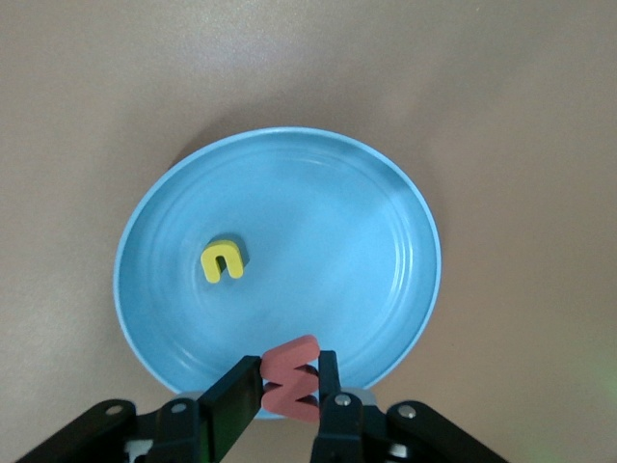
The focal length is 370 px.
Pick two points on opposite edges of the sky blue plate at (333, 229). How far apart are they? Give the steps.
Actual size ≈ 18.8 cm
Opposite edges: (116, 262), (440, 254)
Size in the image = √((440 − 116)² + (262 − 254)²) = 324 px
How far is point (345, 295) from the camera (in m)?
0.258
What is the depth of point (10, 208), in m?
0.207
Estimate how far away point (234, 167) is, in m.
0.213
